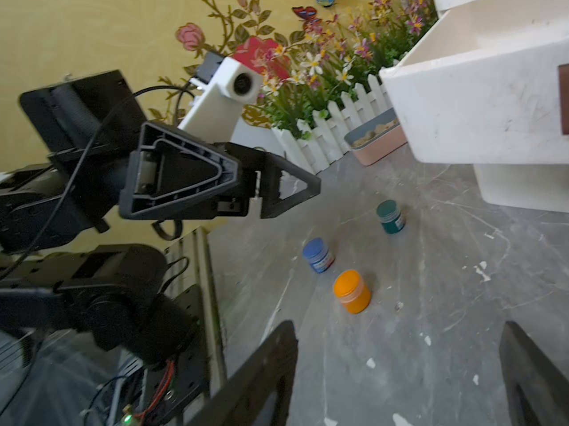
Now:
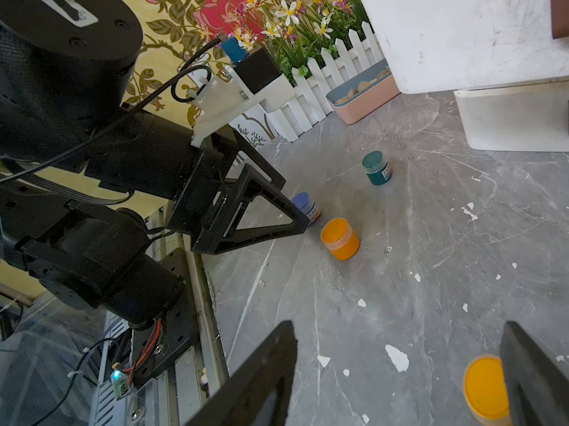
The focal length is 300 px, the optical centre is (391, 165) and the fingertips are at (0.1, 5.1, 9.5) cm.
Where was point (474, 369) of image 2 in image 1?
out of view
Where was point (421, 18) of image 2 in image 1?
[436, 100]
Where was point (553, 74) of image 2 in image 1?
[564, 161]
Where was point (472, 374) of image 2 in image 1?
out of view
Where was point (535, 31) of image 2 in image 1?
[546, 123]
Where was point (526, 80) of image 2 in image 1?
[537, 163]
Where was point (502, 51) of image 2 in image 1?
[514, 136]
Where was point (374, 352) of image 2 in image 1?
[381, 420]
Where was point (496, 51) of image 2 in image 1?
[508, 136]
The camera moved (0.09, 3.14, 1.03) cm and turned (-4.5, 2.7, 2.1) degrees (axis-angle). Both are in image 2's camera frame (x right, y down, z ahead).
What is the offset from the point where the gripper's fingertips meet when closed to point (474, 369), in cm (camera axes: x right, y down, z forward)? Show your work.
Match in image 1: out of view, so can't triangulate
Depth by eye ≈ 19.0 cm
Right of the camera ≈ 5.2 cm
Down from the camera ≈ 12.1 cm
From the fingertips = (right, down, depth) - fingertips = (5.2, 12.1, 19.0) - (0.1, 5.1, 9.5) = (5.1, 7.0, 9.5) cm
Between the fingers? no
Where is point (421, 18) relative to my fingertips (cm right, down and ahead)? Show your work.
Match in image 1: (436, 100)
Lens distortion: small, but non-square pixels can throw off triangulation
Depth by eye ≈ 19.8 cm
Right of the camera ≈ 1.9 cm
Down from the camera ≈ -9.1 cm
From the fingertips = (right, down, depth) - fingertips = (1.9, -9.1, 19.8) - (0.1, 5.1, 9.5) = (1.8, -14.2, 10.3) cm
Between the fingers? no
